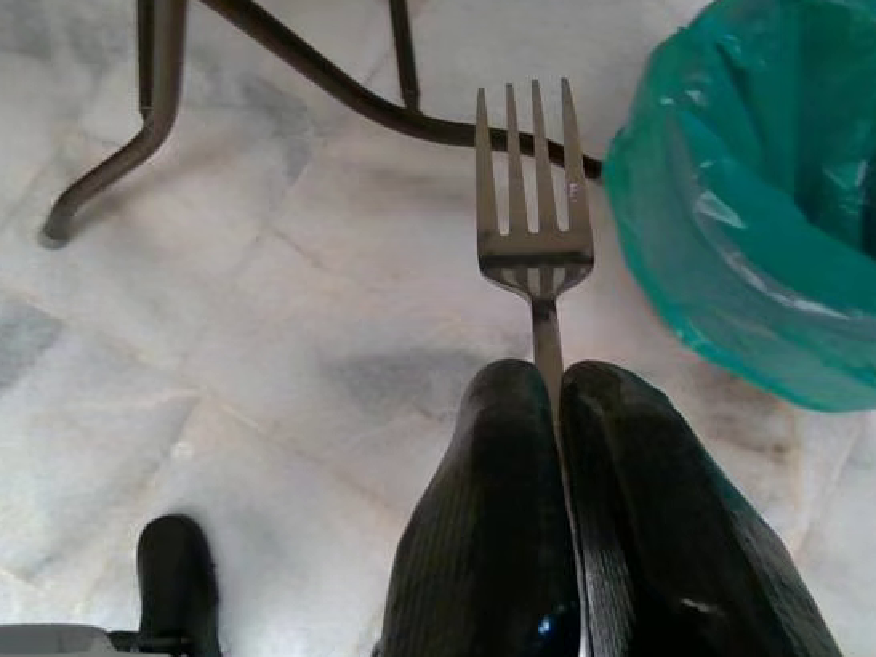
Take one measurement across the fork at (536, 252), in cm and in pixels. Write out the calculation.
Physical span ≈ 2.3 cm
Opposite edges: (480, 258), (591, 248)
Span in pixels = √((591 - 480)² + (258 - 248)²) = 111 px
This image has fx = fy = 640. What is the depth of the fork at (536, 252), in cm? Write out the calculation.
Depth = focal length × physical span / span in pixels = 640 × 2.3 / 111 = 13.3 cm
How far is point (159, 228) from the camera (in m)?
0.724
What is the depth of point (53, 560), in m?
0.646
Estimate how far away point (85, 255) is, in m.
0.721
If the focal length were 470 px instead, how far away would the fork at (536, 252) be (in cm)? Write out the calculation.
Depth = focal length × physical span / span in pixels = 470 × 2.3 / 111 = 9.7 cm
